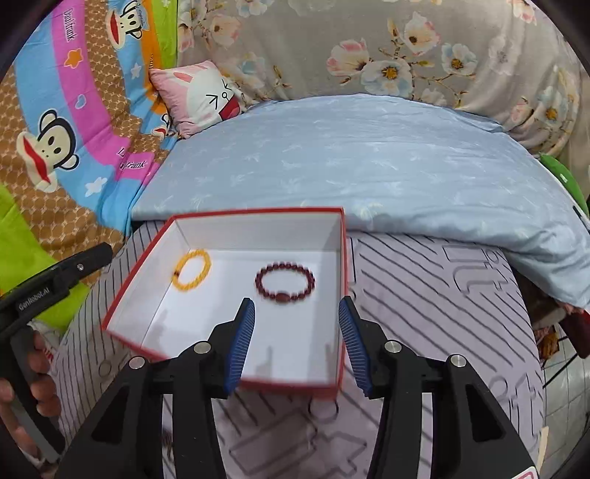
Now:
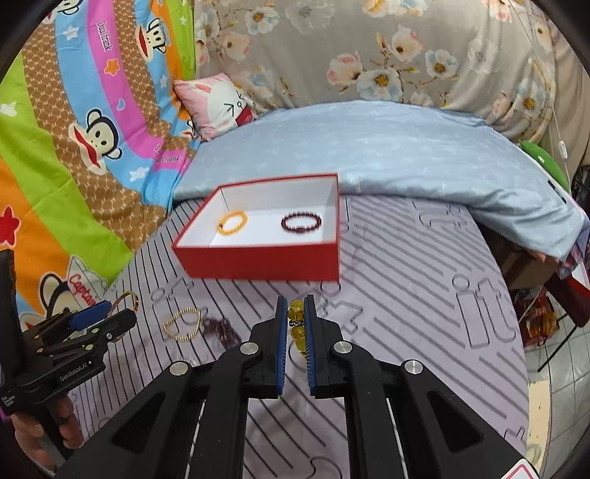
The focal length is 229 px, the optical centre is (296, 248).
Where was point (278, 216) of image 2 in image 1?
[253, 266]
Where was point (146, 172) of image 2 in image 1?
[104, 185]
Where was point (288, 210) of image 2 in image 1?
[268, 255]
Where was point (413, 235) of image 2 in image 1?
[446, 312]
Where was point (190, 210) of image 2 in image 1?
[147, 239]
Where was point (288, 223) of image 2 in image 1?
[265, 282]
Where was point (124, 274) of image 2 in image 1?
[75, 324]
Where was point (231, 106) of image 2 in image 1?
[214, 97]
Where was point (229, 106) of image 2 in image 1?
[212, 97]
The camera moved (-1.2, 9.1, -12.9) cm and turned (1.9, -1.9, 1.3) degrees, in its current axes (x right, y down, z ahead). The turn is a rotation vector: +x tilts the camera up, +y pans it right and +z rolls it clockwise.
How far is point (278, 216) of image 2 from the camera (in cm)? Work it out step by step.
Same point in image 1: (253, 266)
Lens distortion: small
Corrected for the turn = (253, 266) rotated by (-1.9, 1.9, -1.3) degrees = (261, 274)
Parallax in y = 274 − 216 = 58 px
Pixels from centre = 274 − 248 = 26 px
Depth = (focal length × move down − pixels from centre × move ahead) / parallax = (229 × 9.1 − 26 × (-12.9)) / 58 = (2083.9 − (-335.4)) / 58 = 2419.3 / 58 = 41.7 cm
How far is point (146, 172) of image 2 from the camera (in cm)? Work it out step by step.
Same point in image 1: (104, 185)
Lens distortion: too large to triangulate
Depth by eye ≈ 52.7 cm
